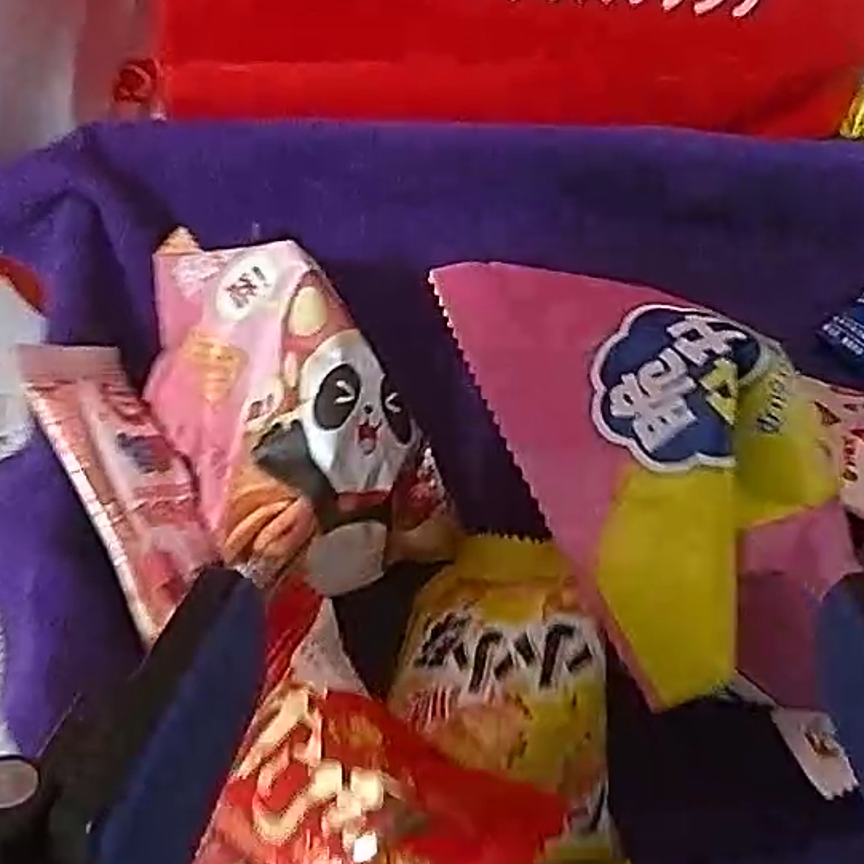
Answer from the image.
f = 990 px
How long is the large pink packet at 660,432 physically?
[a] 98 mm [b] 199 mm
a
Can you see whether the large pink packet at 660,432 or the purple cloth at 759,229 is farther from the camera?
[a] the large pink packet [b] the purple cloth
b
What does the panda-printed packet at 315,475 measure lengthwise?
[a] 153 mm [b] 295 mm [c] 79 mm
c
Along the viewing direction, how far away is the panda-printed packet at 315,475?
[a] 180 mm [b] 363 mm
a
